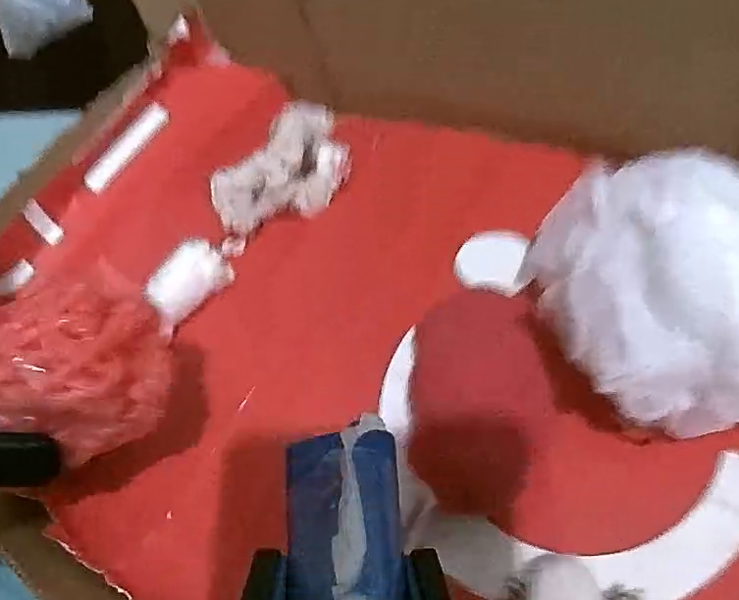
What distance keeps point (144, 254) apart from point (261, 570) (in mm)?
210

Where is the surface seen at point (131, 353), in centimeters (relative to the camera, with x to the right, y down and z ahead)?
(-6.4, 1.3, 15.4)

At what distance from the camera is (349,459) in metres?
0.118

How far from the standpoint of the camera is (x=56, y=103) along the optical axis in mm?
1261

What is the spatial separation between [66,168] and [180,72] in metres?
0.086

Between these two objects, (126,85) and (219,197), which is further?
(126,85)

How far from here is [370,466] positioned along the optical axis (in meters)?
0.117

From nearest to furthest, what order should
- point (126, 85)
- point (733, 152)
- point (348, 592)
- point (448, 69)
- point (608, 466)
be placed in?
point (348, 592) < point (608, 466) < point (733, 152) < point (448, 69) < point (126, 85)

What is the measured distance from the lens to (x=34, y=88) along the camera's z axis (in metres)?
1.196

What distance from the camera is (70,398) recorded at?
0.460ft

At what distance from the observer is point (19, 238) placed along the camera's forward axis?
25.8cm

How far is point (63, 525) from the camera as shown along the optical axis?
0.186 meters

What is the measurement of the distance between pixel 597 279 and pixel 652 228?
2.2cm

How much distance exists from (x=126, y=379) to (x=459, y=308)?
123 millimetres

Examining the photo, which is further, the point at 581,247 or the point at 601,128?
the point at 601,128

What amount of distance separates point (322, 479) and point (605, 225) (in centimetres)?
11.1

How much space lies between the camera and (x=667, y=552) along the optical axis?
0.498 ft

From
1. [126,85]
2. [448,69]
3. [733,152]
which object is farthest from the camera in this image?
[126,85]

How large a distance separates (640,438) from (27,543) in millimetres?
206

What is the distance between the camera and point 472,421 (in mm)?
193

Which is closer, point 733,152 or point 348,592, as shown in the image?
point 348,592

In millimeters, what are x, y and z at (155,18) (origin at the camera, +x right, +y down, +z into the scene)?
(-111, -157, 289)

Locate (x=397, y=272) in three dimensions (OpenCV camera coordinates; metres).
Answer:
(0.011, -0.011, 0.243)
